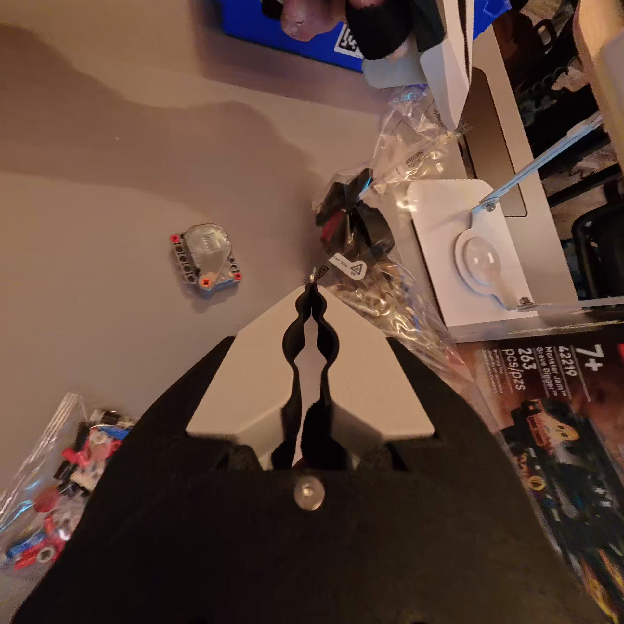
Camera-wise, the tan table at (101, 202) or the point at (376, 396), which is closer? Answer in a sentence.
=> The point at (376, 396) sits closer.
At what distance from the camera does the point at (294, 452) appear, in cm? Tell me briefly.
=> Roughly 21.1 cm from the viewpoint.
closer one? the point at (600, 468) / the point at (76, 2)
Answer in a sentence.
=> The point at (600, 468) sits closer.
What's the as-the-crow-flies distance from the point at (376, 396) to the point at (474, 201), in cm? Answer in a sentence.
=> I'd say 38.1 cm.
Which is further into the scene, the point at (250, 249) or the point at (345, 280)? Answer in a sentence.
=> The point at (250, 249) is further away.
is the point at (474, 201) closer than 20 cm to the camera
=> no
